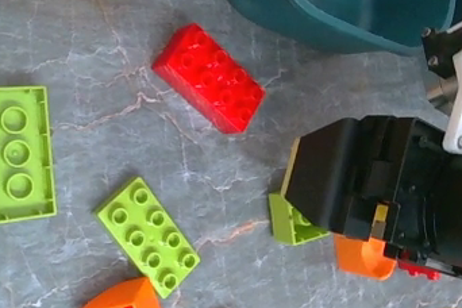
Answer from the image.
Input: If the red lego at (195,65) tows the lime green lego at (14,112) behind it, which way is the pair heading in the image, right or left?
Output: right
Input: If a robot misplaced the red lego at (195,65) onto the lime green lego at (14,112)'s location, which direction in the image fixes it, right or left?
Output: right
